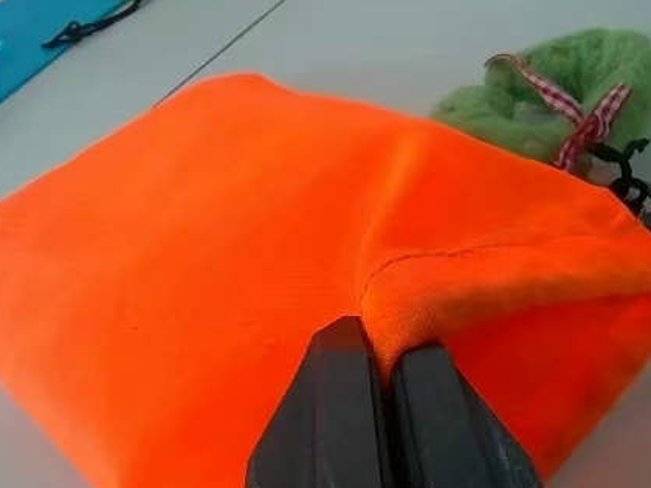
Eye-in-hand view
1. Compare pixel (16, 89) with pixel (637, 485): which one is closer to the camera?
Going with pixel (637, 485).
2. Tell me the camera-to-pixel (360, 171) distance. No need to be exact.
It's roughly 164mm from the lens.
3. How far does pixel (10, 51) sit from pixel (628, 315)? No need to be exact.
Close to 416mm.
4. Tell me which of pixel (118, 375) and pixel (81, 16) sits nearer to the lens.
That's pixel (118, 375).
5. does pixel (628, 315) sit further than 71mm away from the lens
Yes
